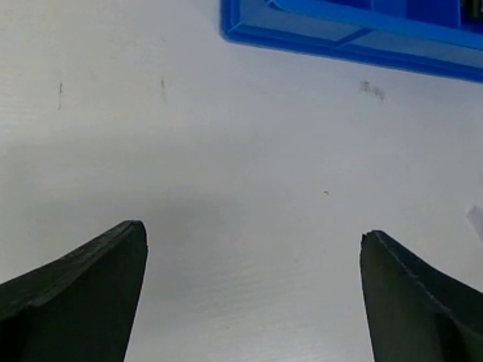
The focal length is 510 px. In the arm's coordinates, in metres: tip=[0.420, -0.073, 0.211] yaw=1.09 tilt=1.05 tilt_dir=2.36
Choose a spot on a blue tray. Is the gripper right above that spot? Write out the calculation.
Blue tray: pixel (353, 17)
Where the gripper would land: (116, 229)
Gap right in the image ~ 0.118 m
Gap up in the image ~ 0.129 m
Image right, in the arm's axes = (cos(yaw), sin(yaw)) = (cos(1.09), sin(1.09)) = (0.462, 0.887)
Image up, in the arm's axes = (-sin(yaw), cos(yaw)) = (-0.887, 0.462)
Move = gap right * image right + gap up * image up = 0.118 * (0.462, 0.887) + 0.129 * (-0.887, 0.462) = (-0.060, 0.164) m
New position = tip + move = (0.420, -0.073) + (-0.060, 0.164) = (0.360, 0.091) m
Distance to move = sqrt((-0.060)**2 + 0.164**2) = 0.175 m
Lined up (within 0.02 m)? 0.175 >= 0.02, so no
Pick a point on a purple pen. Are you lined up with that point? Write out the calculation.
Purple pen: pixel (477, 219)
Where the gripper would land: (116, 229)
Gap right in the image ~ 0.325 m
Gap up in the image ~ 0.011 m
Image right, in the arm's axes = (cos(yaw), sin(yaw)) = (cos(1.09), sin(1.09)) = (0.462, 0.887)
Image up, in the arm's axes = (-sin(yaw), cos(yaw)) = (-0.887, 0.462)
Move = gap right * image right + gap up * image up = 0.325 * (0.462, 0.887) + 0.011 * (-0.887, 0.462) = (0.140, 0.293) m
New position = tip + move = (0.420, -0.073) + (0.140, 0.293) = (0.560, 0.220) m
Distance to move = sqrt(0.140**2 + 0.293**2) = 0.325 m
Lined up (within 0.02 m)? 0.325 >= 0.02, so no
